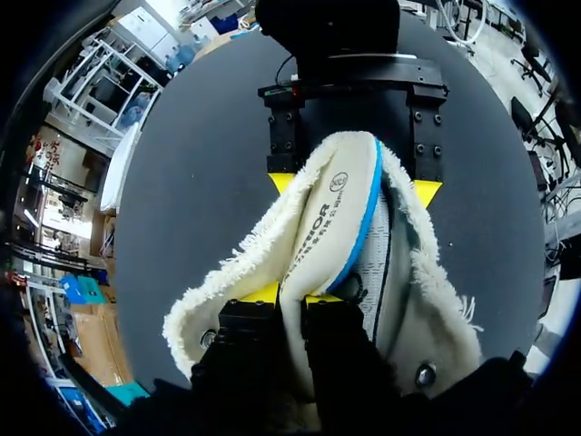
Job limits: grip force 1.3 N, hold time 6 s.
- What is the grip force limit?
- The grip force limit is 1.3 N.
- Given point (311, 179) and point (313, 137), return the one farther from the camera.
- point (313, 137)
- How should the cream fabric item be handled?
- Grip gently, without pulling loose threads.
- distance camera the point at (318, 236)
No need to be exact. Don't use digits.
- ninety-three millimetres
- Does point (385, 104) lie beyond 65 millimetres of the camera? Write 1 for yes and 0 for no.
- 1
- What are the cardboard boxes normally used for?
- They are normally used for storing or shipping goods.
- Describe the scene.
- Black grippers with yellow tips are holding a cream fabric item with frayed edges, blue trim and printed text over a dark round surface. Around it is a cluttered indoor workspace with shelving, cardboard boxes and chairs.
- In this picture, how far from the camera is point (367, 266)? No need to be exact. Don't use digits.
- ninety-seven millimetres
